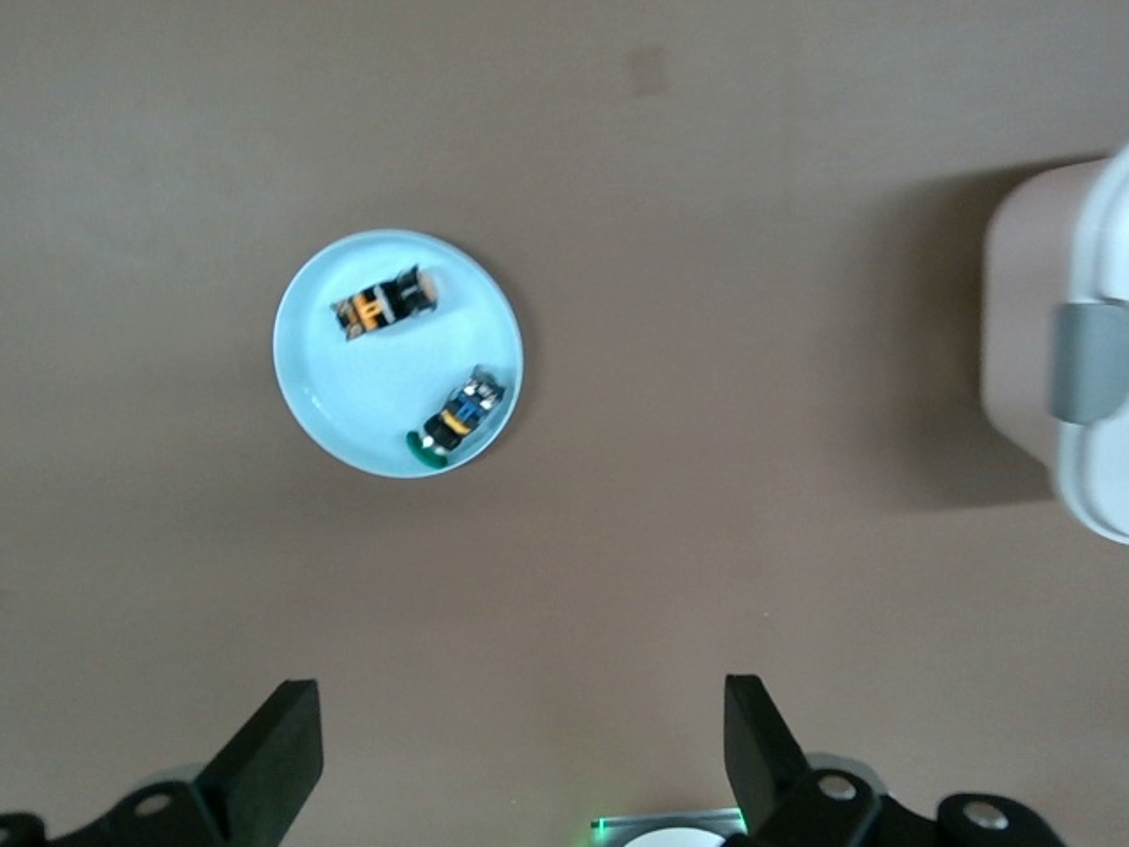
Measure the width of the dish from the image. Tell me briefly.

Probably around 186 mm.

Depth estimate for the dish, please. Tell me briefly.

About 534 mm.

